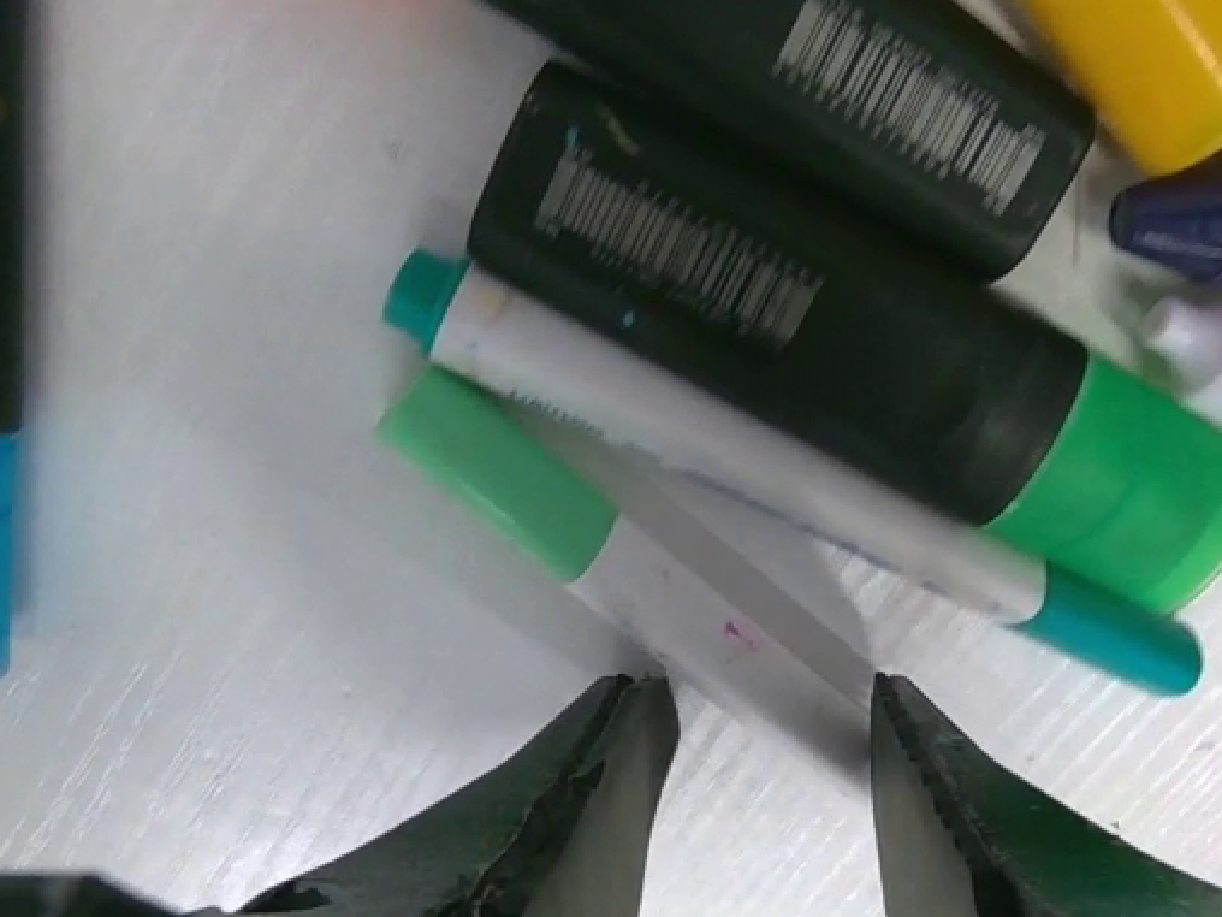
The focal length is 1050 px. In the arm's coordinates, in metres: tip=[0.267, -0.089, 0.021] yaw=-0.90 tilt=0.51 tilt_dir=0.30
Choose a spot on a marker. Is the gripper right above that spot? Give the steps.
Marker: pixel (489, 330)
Spot straight below the gripper: (759, 699)
Gap right in the image ≈ -0.032 m
Gap up in the image ≈ 0.055 m
Image right, in the arm's axes = (cos(yaw), sin(yaw)) = (cos(-0.90), sin(-0.90)) = (0.622, -0.783)
Image up, in the arm's axes = (-sin(yaw), cos(yaw)) = (0.783, 0.622)
Move = gap right × image right + gap up × image up = -0.032 × (0.622, -0.783) + 0.055 × (0.783, 0.622) = (0.023, 0.059) m
New position = tip + move = (0.267, -0.089) + (0.023, 0.059) = (0.290, -0.030) m
Length of the move = √(0.023² + 0.059²) = 0.063 m
Lined up (within 0.02 m)? 0.063 ≥ 0.02, so no
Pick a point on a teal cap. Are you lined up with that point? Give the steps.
Teal cap: pixel (1090, 624)
Spot straight below the gripper: (759, 699)
Gap right in the image ≈ 0.042 m
Gap up in the image ≈ 0.015 m
Image right, in the arm's axes = (cos(yaw), sin(yaw)) = (cos(-0.90), sin(-0.90)) = (0.622, -0.783)
Image up, in the arm's axes = (-sin(yaw), cos(yaw)) = (0.783, 0.622)
Move = gap right × image right + gap up × image up = 0.042 × (0.622, -0.783) + 0.015 × (0.783, 0.622) = (0.038, -0.024) m
New position = tip + move = (0.267, -0.089) + (0.038, -0.024) = (0.305, -0.113) m
Length of the move = √(0.038² + (-0.024)²) = 0.045 m
Lined up (within 0.02 m)? 0.045 ≥ 0.02, so no
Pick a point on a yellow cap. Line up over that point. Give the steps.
Yellow cap: pixel (1177, 51)
Spot straight below the gripper: (759, 699)
Gap right in the image ≈ 0.044 m
Gap up in the image ≈ 0.084 m
Image right, in the arm's axes = (cos(yaw), sin(yaw)) = (cos(-0.90), sin(-0.90)) = (0.622, -0.783)
Image up, in the arm's axes = (-sin(yaw), cos(yaw)) = (0.783, 0.622)
Move = gap right × image right + gap up × image up = 0.044 × (0.622, -0.783) + 0.084 × (0.783, 0.622) = (0.093, 0.018) m
New position = tip + move = (0.267, -0.089) + (0.093, 0.018) = (0.360, -0.071) m
Length of the move = √(0.093² + 0.018²) = 0.095 m
Lined up already (within 0.02 m)? 0.095 ≥ 0.02, so no
